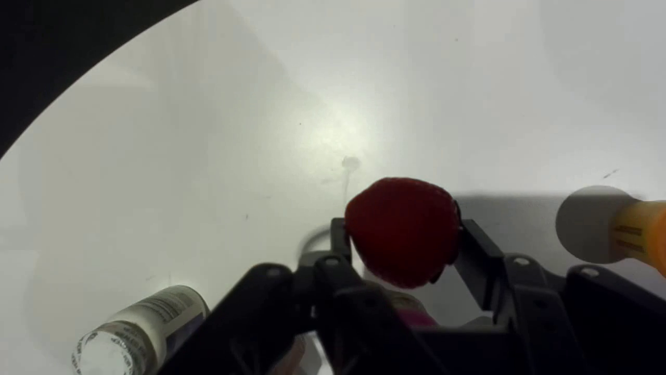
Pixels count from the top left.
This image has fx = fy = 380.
Q1. Length of the straight line joining the bottle near (162, 318) and the round red toy near (400, 229), in inches? Number only.
A1. 7.4

Q2. how wide the round red toy is, in inches? Number only.
A2. 1.7

Q3. Estimate the distance from the camera to the round red toy. (Unit: inches) Number only.
A3. 5.7

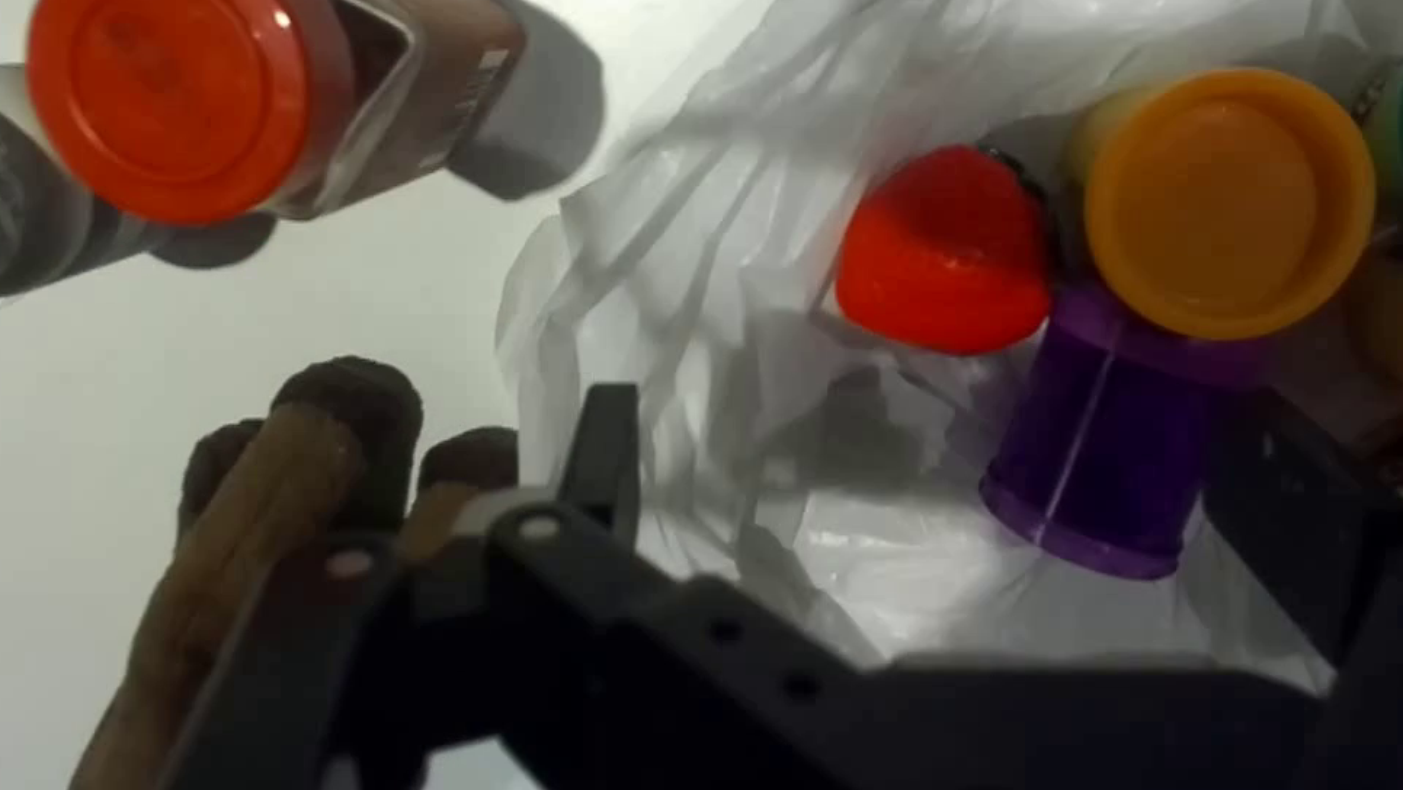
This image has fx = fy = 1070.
Q4. Length of the straight line joining the orange-lidded tub near (1224, 202) and the purple tub near (1108, 443), in inches? Number only.
A4. 2.3

Q5. how wide the orange-lidded tub near (1224, 202) is, in inches? Number only.
A5. 2.1

Q6. Estimate the distance from the camera to the purple tub near (1108, 443). (Unit: inches) Number only.
A6. 9.0

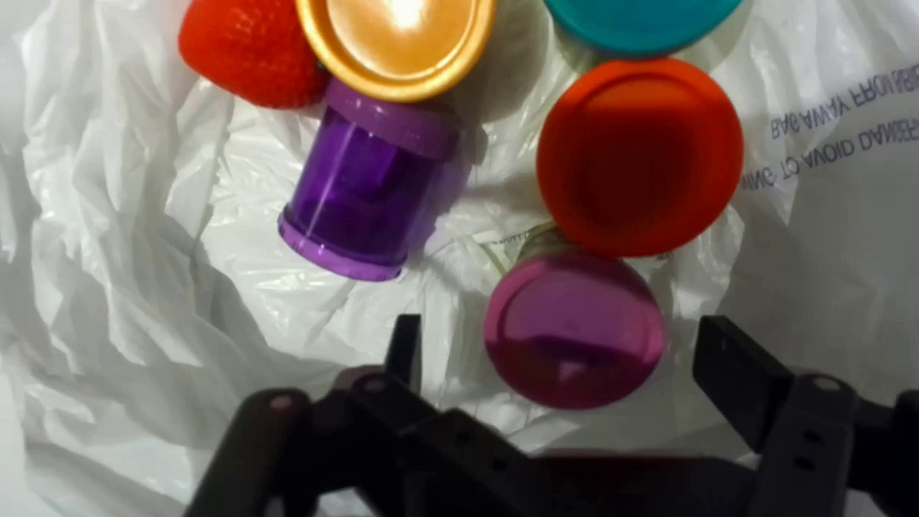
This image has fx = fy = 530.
Q7. Length of the straight line joining the small purple jar near (365, 194) and the red toy strawberry near (252, 54), in inches? Number only.
A7. 2.0

Q8. how wide the red-lidded tub near (640, 157) is, in inches? Number only.
A8. 2.1

Q9. Estimate the distance from the camera to the red toy strawberry. (Unit: inches) Number only.
A9. 6.1

